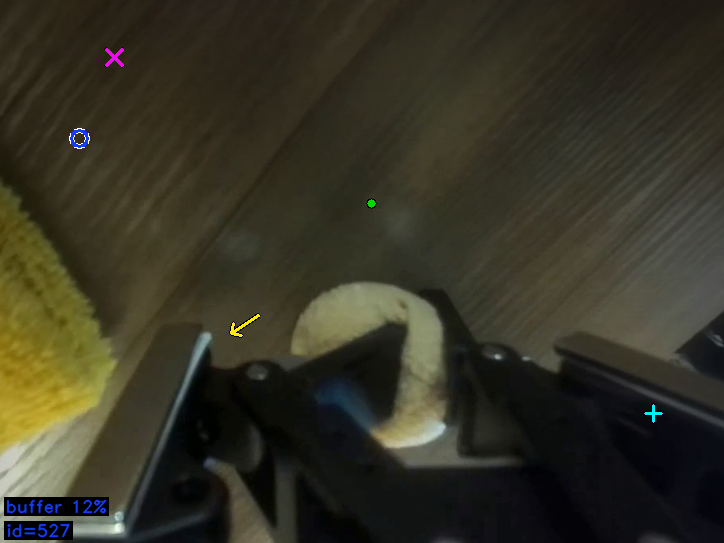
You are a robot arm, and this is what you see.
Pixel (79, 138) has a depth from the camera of 12.1 centimetres.
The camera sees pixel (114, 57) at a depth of 11.5 centimetres.
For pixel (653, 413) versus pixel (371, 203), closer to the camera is pixel (653, 413).
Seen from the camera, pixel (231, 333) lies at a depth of 16.0 centimetres.
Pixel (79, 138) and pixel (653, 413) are 13.0 centimetres apart.
